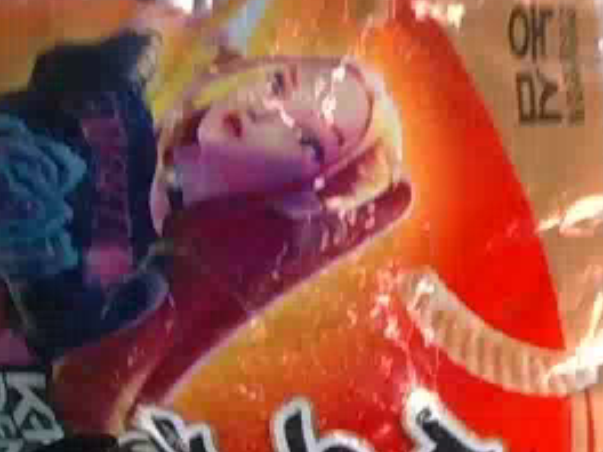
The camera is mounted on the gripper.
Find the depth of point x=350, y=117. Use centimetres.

19 cm

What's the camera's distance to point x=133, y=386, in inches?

8 in

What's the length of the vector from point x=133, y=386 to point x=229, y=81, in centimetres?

7 cm

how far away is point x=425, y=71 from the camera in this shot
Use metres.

0.19 m

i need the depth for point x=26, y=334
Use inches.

9 in

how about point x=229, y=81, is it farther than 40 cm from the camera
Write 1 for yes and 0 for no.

0

